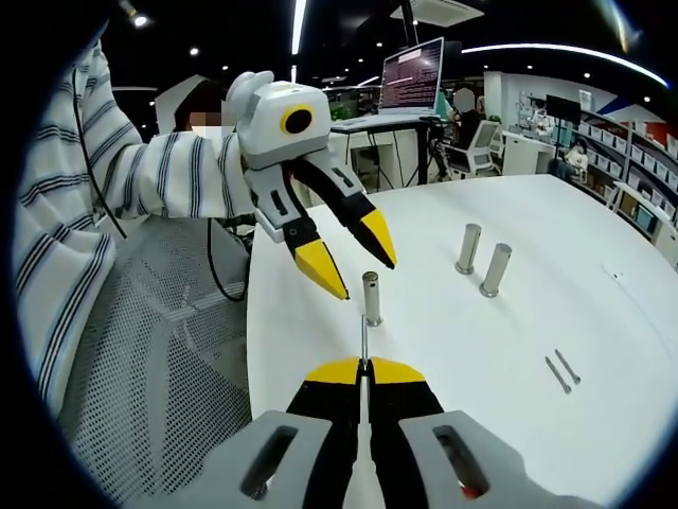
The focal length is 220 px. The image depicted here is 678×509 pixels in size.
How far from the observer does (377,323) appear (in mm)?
223

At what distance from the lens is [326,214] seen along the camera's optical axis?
441mm

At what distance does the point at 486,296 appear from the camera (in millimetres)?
231

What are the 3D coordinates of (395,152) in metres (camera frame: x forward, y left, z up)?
(1.751, -0.364, 0.920)

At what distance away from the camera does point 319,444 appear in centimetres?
4.3

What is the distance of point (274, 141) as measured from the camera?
147 millimetres

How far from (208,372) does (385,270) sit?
249mm

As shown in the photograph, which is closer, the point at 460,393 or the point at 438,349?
the point at 460,393

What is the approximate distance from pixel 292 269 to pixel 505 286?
29.0 centimetres

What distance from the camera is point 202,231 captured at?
272 millimetres

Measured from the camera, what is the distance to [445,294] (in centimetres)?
24.5

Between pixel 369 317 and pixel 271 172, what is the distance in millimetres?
163

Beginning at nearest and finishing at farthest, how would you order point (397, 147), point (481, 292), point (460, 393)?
1. point (460, 393)
2. point (481, 292)
3. point (397, 147)

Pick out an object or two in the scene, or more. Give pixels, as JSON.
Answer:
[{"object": "cotter pin", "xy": [363, 337]}]

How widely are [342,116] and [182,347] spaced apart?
3.10m

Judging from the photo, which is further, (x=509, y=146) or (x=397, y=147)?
(x=509, y=146)

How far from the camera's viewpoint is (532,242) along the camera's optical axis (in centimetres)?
30.4

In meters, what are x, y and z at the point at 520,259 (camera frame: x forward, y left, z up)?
(0.275, -0.256, 0.000)
